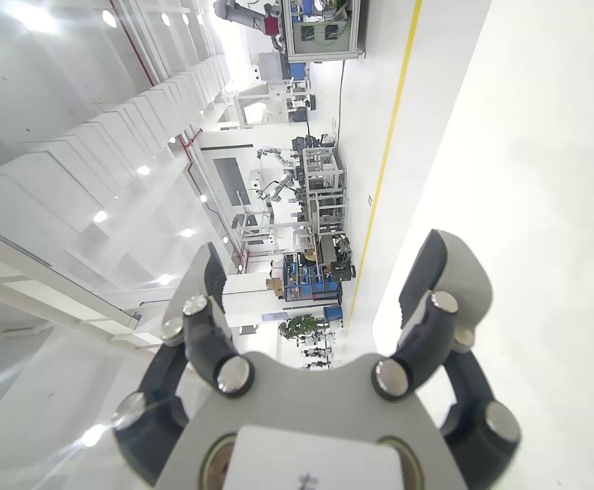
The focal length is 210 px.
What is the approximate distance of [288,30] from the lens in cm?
223.6

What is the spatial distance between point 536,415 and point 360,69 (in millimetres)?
3425

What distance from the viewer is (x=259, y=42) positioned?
567.3 cm

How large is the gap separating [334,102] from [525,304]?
471.1cm

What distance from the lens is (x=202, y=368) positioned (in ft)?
0.21

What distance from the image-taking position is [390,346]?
64.6 cm

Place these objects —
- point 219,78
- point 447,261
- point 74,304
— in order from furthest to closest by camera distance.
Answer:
point 219,78 > point 74,304 > point 447,261

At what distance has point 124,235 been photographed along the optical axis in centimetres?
414.7

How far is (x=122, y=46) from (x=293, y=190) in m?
4.75

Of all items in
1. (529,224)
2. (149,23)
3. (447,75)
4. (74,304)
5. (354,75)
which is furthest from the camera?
(149,23)

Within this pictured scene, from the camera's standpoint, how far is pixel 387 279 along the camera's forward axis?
2424 mm

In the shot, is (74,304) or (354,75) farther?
(74,304)

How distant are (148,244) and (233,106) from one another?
4.82 m

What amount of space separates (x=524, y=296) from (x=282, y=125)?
272.33 inches

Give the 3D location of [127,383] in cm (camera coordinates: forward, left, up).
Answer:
(464.2, 421.6, -346.3)

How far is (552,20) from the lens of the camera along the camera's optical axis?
162 mm

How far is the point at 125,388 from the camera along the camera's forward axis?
4572mm

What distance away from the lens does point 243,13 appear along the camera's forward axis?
2.52 m

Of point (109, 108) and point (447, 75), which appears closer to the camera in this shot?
point (447, 75)

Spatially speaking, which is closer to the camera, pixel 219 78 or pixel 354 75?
pixel 354 75

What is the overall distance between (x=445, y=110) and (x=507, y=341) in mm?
1486

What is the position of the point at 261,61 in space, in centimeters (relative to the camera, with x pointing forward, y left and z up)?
(564.0, 144.5, 458.2)

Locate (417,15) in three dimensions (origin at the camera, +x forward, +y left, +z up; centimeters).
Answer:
(147.5, -73.3, 152.9)
